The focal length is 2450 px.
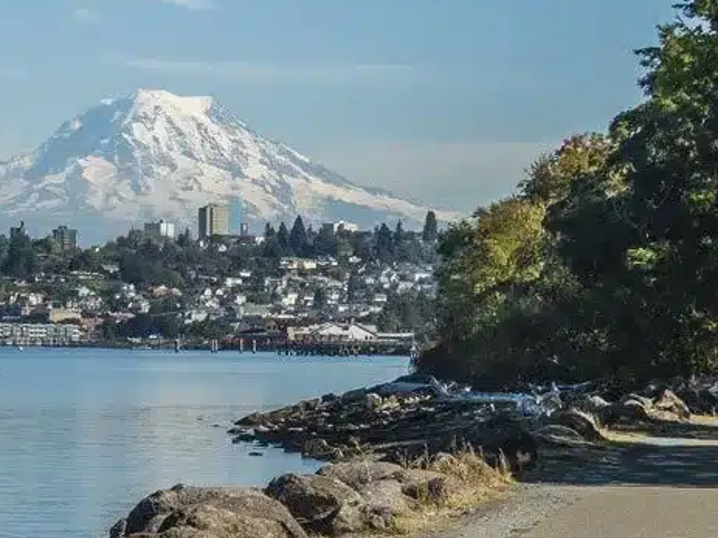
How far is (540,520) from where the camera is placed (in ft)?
75.2

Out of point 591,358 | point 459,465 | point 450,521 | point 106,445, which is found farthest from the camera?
point 591,358

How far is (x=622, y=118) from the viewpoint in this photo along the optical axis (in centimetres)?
7927

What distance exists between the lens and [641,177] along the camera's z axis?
74199 mm

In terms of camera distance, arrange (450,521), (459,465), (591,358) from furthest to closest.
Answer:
(591,358) → (459,465) → (450,521)

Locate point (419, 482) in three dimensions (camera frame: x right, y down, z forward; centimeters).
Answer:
(60, 215, 2483)

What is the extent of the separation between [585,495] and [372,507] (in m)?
4.63

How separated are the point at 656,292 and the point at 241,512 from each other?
179ft

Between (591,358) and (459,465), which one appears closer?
(459,465)

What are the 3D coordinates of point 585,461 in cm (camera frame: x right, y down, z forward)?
(298, 255, 3296)

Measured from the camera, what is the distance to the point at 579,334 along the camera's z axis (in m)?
78.6

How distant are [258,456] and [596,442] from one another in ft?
64.7

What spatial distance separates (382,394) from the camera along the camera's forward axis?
77.8m

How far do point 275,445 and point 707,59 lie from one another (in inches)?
1005

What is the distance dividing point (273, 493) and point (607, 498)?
424cm

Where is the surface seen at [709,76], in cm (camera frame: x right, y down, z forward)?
(550, -304, 3942)

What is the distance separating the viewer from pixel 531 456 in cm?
3176

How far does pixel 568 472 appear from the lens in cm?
3075

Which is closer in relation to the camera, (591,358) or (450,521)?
(450,521)

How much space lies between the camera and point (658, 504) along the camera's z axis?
82.2 feet

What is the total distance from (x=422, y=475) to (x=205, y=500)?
5053 mm

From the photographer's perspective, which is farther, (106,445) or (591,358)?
(591,358)

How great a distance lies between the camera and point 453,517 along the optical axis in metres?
23.6
